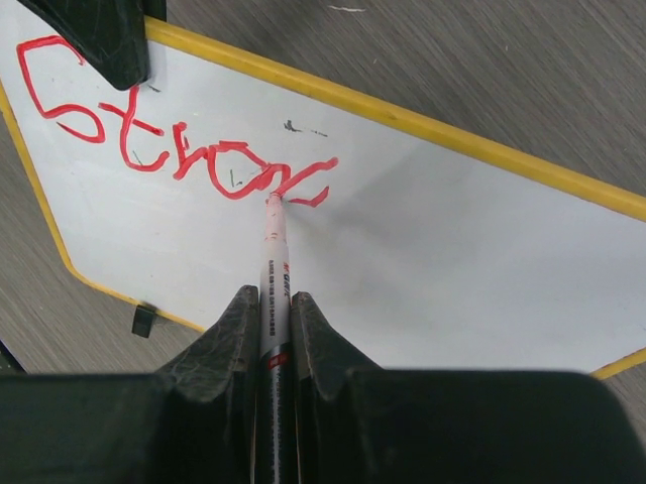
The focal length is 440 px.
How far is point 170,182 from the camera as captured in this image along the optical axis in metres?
0.190

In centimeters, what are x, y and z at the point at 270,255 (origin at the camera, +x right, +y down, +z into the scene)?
(-1.8, 0.5, 14.9)

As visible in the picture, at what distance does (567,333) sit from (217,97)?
17.3 cm

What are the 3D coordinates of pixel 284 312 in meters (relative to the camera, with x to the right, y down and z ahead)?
(-0.012, 0.021, 0.130)

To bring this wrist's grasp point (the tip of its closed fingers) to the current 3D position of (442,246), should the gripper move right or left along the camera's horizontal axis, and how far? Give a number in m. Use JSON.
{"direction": "right", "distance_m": 0.063}

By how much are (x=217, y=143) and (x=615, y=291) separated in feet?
0.521

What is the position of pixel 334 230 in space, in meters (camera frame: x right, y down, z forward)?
(0.004, -0.005, 0.185)

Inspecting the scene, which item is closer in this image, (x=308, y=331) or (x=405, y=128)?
(x=308, y=331)

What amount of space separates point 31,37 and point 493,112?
10.91 inches

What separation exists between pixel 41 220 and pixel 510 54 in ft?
1.204

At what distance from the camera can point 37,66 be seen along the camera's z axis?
0.527ft

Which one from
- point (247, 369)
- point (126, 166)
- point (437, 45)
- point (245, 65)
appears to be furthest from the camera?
point (437, 45)

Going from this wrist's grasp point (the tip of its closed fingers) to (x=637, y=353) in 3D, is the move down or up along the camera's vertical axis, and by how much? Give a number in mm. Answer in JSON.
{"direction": "down", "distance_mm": 26}

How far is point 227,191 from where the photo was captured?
0.185 meters

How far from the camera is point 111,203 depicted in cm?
21.5

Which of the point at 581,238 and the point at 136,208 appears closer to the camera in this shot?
the point at 581,238

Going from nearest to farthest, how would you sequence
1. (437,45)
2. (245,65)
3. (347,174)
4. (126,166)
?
1. (245,65)
2. (347,174)
3. (126,166)
4. (437,45)

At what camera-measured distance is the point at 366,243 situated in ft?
0.611

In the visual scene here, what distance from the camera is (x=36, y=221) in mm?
325

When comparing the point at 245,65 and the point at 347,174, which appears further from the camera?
the point at 347,174

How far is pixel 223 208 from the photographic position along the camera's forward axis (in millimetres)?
194

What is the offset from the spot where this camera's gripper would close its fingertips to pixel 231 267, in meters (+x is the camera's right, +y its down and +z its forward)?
(-0.033, -0.006, 0.080)

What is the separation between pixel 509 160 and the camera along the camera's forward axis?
0.140 m

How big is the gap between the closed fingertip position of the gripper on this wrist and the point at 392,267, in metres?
0.065

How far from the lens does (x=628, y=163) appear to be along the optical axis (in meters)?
0.314

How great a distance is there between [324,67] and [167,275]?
0.601 feet

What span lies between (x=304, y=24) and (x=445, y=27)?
0.322ft
